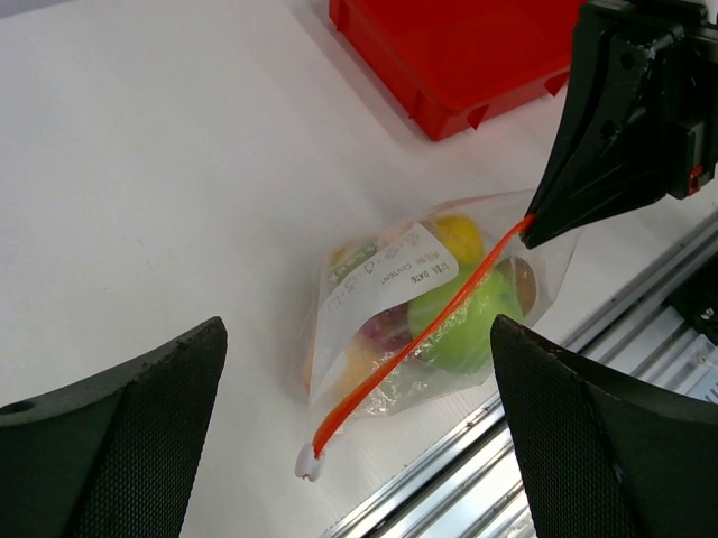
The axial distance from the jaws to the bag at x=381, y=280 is 104 mm.
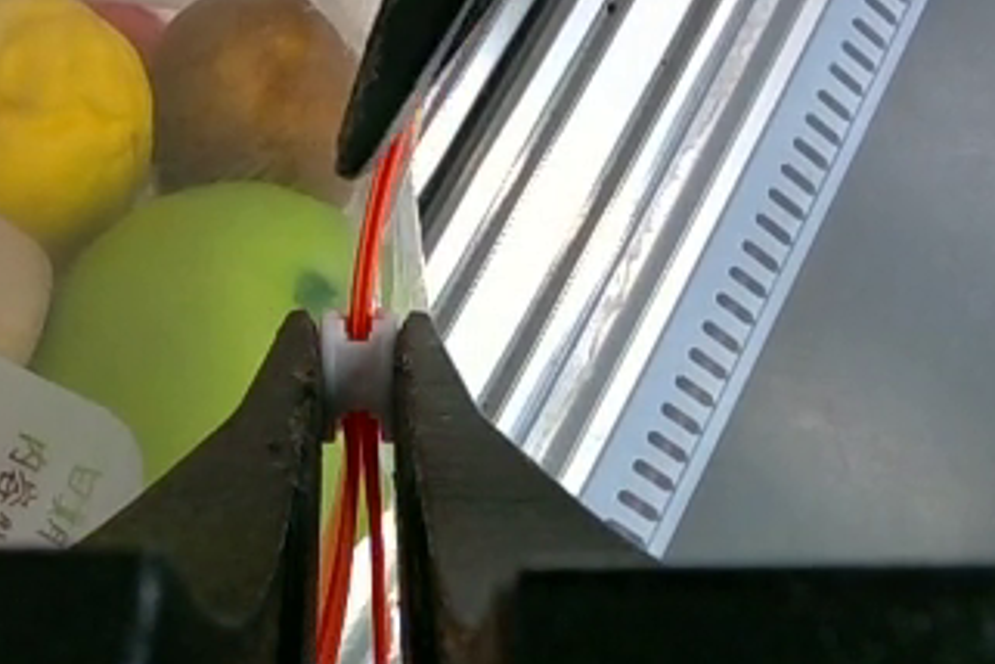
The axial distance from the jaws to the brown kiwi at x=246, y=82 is 102 mm.
